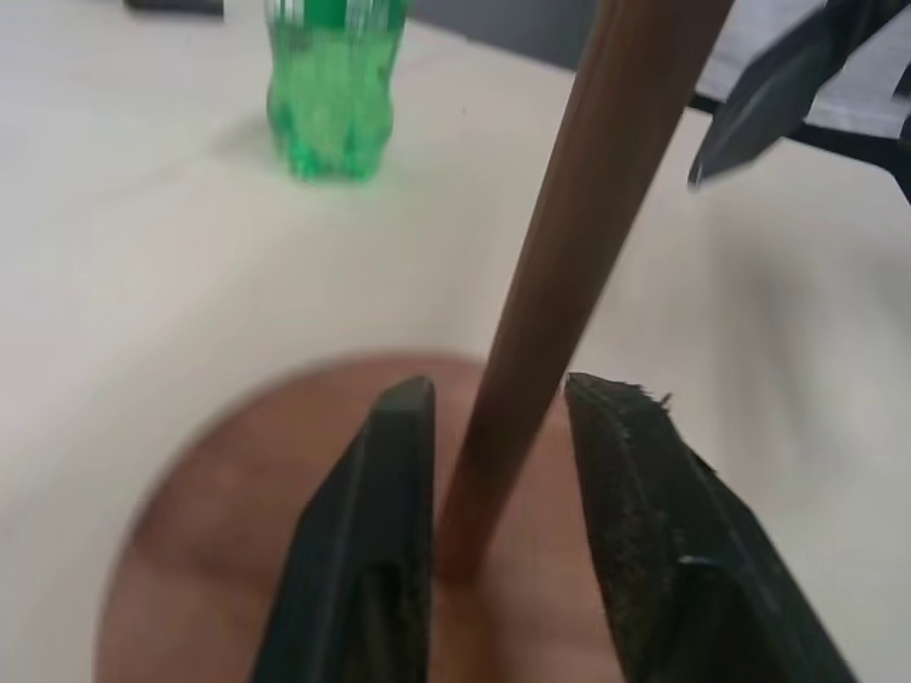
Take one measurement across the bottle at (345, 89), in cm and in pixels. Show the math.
True size ≈ 5.5 cm
Opposite edges: (269, 89), (389, 89)
Size in the image = 389 − 269 = 120 px
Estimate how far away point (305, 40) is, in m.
0.229
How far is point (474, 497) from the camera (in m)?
0.105
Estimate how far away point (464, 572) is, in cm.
12.3
